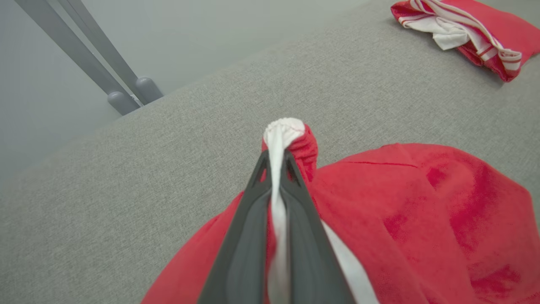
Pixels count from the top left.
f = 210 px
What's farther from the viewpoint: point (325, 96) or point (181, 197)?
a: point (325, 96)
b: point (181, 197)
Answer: a: point (325, 96)
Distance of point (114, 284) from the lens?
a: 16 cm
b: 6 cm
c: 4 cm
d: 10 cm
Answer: a: 16 cm
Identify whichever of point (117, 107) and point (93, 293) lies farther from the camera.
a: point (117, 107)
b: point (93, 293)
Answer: a: point (117, 107)
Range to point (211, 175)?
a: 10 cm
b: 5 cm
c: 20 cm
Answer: c: 20 cm
